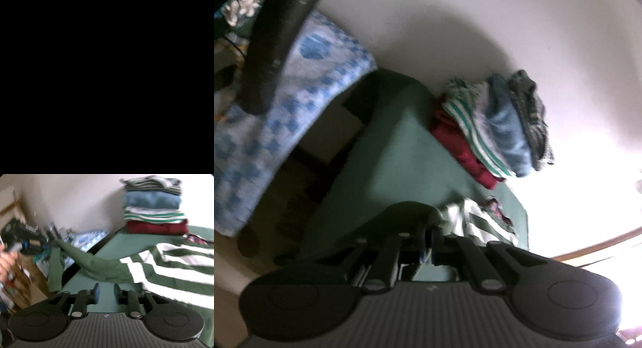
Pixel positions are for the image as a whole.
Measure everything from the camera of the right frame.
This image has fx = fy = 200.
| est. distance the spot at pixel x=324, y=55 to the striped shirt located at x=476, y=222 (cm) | 46.9 |
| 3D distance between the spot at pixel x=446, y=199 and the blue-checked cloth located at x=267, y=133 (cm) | 33.5 |
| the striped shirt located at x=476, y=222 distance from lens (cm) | 44.2 |
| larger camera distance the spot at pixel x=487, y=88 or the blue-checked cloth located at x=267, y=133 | spot at pixel x=487, y=88 |
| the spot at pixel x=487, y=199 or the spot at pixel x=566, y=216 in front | spot at pixel x=487, y=199 |
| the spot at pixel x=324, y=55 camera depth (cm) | 27.1 |
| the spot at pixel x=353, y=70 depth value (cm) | 32.5 |
